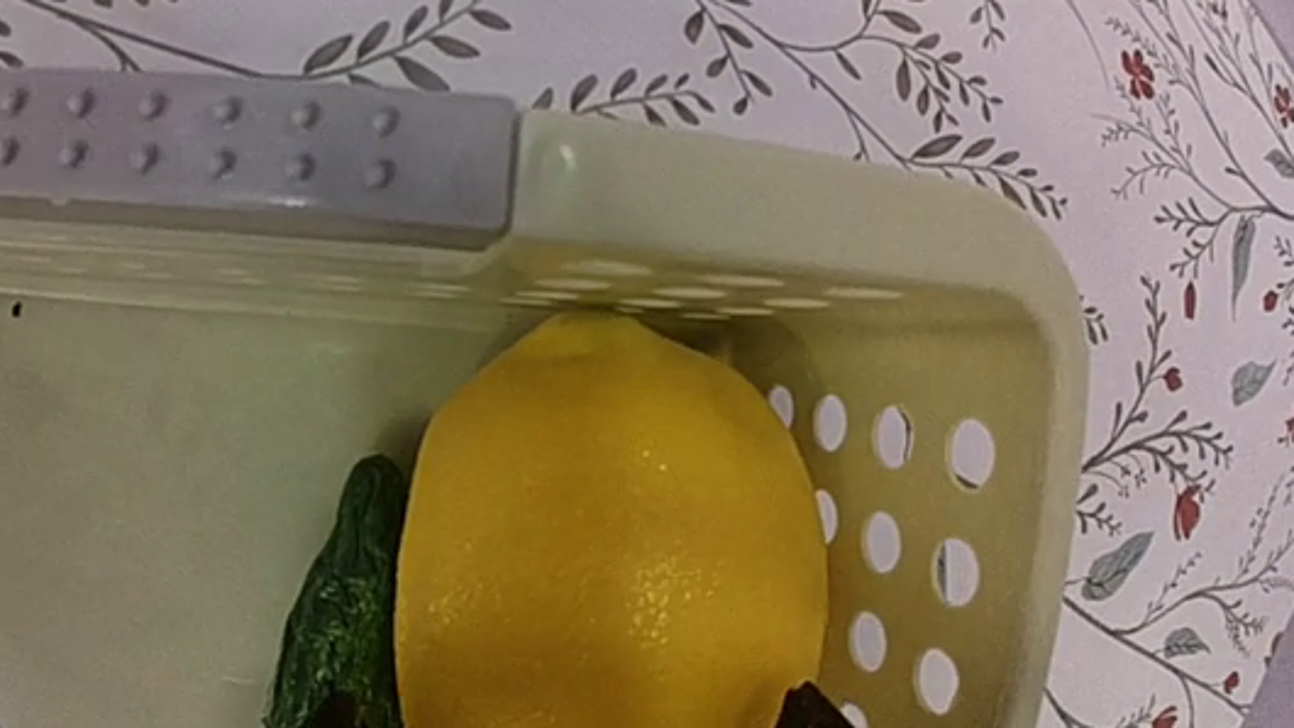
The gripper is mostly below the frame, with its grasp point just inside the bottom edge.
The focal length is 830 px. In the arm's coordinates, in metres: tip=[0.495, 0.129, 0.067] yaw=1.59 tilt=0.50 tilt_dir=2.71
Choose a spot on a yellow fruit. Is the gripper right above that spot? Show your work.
Yellow fruit: at (604, 599)
Spot straight below the gripper: (565, 718)
Offset right in the picture ≈ 0.005 m
Offset up in the picture ≈ 0.016 m
Picture right, in the arm's axes = (cos(yaw), sin(yaw)) = (cos(1.59), sin(1.59)) = (-0.019, 1.000)
Picture up, in the arm's axes = (-sin(yaw), cos(yaw)) = (-1.000, -0.019)
Move = offset right × picture right + offset up × picture up = 0.005 × (-0.019, 1.000) + 0.016 × (-1.000, -0.019) = (-0.016, 0.005) m
Goal = tip + move = (0.495, 0.129) + (-0.016, 0.005) = (0.479, 0.134) m
Distance to move = √((-0.016)² + 0.005²) = 0.017 m
Lined up (within 0.02 m)? 0.017 < 0.02, so yes
